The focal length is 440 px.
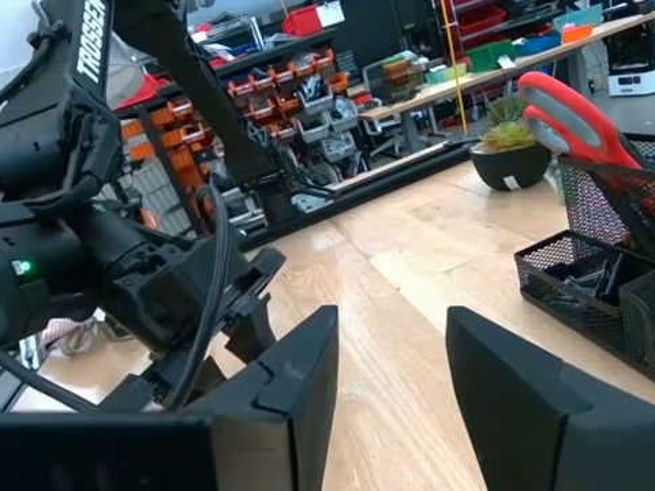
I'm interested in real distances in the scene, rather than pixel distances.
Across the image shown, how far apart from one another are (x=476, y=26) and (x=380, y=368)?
3939mm

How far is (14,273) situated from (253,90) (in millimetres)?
2030

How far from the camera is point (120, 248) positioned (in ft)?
0.909

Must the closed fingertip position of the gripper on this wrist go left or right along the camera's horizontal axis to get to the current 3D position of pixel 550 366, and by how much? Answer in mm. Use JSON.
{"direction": "right", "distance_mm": 21}

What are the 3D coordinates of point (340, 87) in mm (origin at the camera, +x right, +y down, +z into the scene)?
(68, -803, 2262)

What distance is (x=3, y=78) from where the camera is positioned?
0.416 meters

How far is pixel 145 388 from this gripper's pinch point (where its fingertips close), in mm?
209

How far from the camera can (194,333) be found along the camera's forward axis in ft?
0.895

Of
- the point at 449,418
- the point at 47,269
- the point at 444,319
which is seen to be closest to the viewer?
the point at 47,269

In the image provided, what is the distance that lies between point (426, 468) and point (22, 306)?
9.32 inches

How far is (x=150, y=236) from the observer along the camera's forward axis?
0.319m

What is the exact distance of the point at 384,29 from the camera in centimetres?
347.2

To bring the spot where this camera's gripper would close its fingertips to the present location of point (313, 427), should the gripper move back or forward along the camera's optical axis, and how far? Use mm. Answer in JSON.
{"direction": "back", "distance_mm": 34}

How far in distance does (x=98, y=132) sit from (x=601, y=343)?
0.360 meters

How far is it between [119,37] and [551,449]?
550 mm

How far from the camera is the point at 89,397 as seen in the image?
465mm

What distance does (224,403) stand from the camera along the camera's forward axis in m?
0.061

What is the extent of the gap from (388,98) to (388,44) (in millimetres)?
1009

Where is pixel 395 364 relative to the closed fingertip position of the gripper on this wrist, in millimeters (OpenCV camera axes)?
(37, 73, 234)

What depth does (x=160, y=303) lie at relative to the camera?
0.265 m

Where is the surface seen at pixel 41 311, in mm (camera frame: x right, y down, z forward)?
(-152, 35, 241)

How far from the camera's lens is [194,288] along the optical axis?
26.5cm

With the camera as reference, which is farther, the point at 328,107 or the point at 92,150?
the point at 328,107

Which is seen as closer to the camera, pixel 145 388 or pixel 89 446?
pixel 89 446

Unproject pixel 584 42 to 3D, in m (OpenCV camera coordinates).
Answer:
(1.693, -1.334, 2.820)

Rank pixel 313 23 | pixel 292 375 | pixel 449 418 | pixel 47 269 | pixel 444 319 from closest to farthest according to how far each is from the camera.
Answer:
pixel 292 375 < pixel 47 269 < pixel 449 418 < pixel 444 319 < pixel 313 23

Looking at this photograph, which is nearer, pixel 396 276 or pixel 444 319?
pixel 444 319
